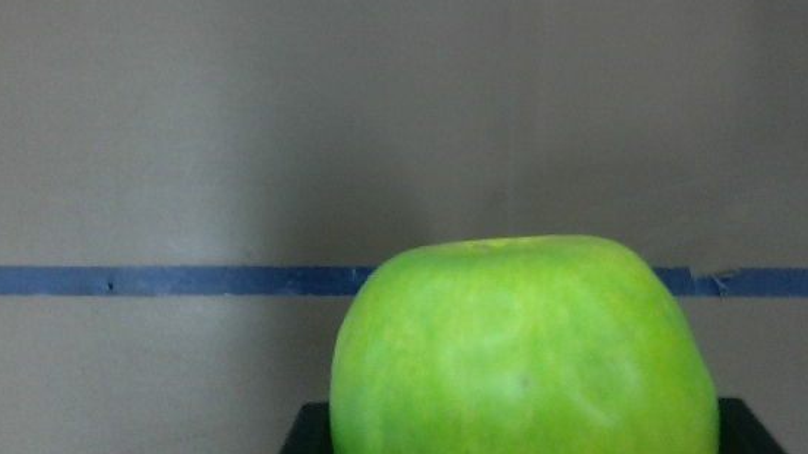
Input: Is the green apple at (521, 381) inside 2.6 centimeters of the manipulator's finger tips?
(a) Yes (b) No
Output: b
